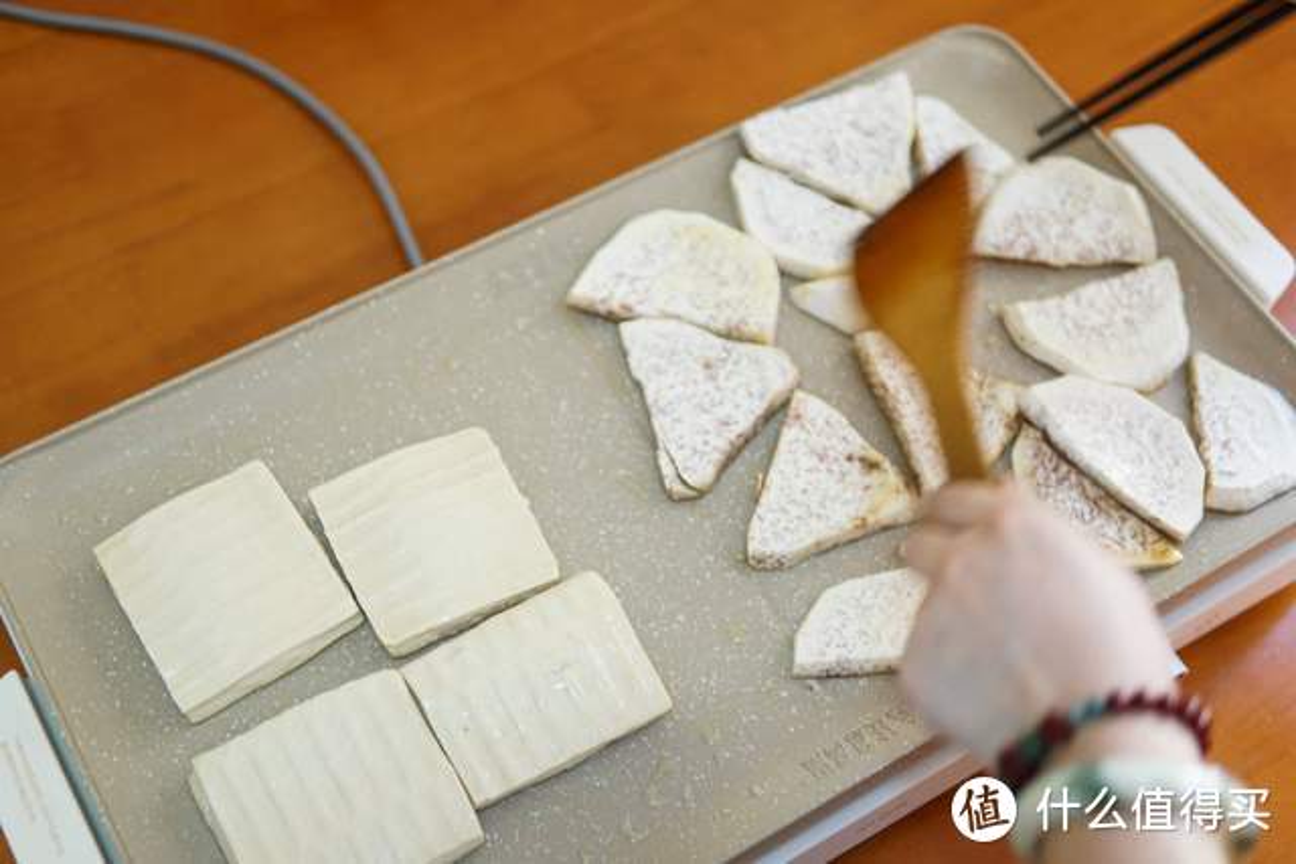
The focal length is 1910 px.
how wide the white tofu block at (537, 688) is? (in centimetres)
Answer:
8.2 centimetres
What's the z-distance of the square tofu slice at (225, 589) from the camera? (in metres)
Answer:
0.718 metres
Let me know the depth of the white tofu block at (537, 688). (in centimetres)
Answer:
70.7 centimetres
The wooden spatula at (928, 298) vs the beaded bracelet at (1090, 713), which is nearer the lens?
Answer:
the beaded bracelet
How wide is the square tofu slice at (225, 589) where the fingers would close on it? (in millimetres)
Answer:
85 millimetres
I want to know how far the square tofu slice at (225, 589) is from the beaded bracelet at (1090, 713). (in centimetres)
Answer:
33.6 centimetres
